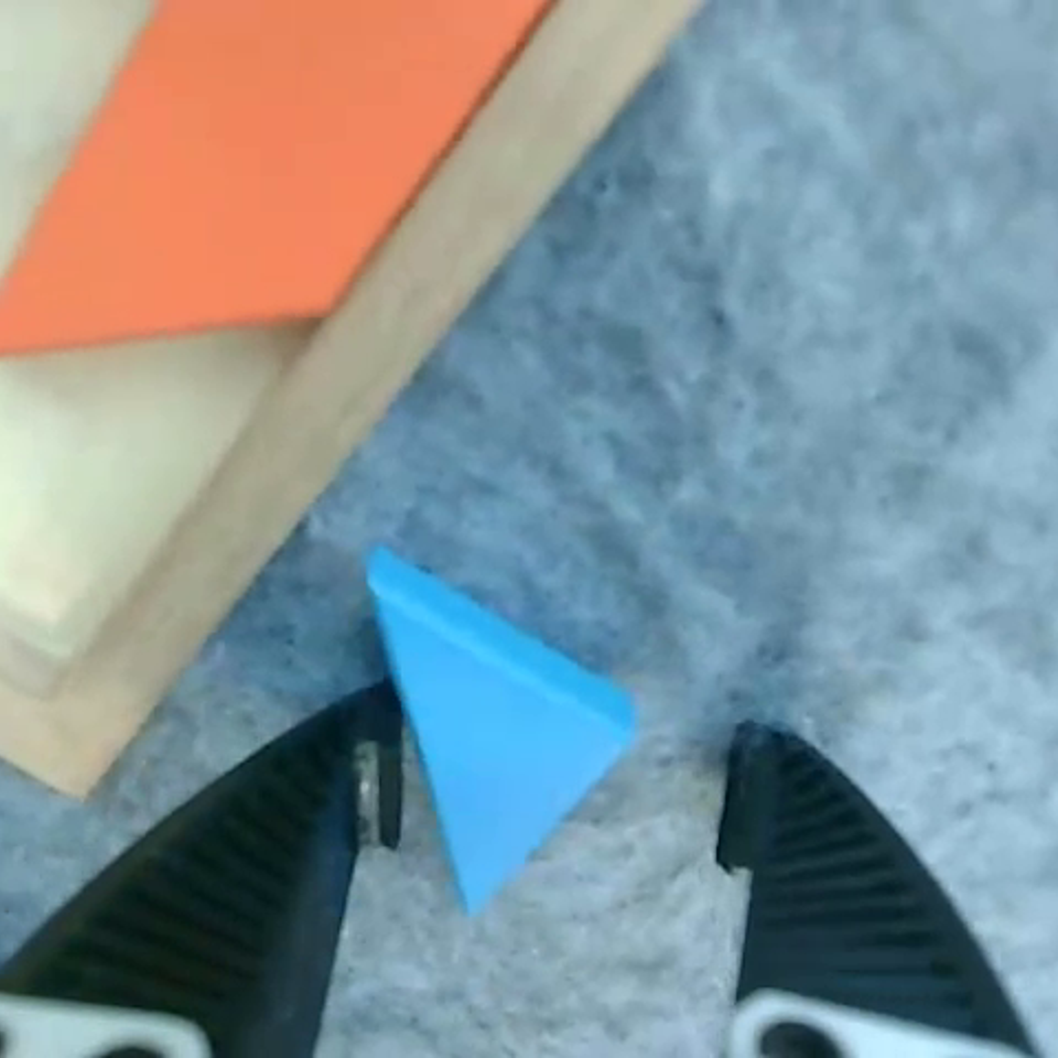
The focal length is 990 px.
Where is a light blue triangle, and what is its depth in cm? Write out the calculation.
Location: (497, 724)
Opposite edges: (415, 732), (596, 674)
Span in the image = √((596 - 415)² + (732 - 674)²) = 190 px
True span ≈ 2.1 cm
Distance = focal length · true span / span in the image = 990 · 2.1 / 190 = 10.9 cm
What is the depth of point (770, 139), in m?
0.092
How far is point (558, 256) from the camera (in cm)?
9.5
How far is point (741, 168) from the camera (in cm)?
9.2
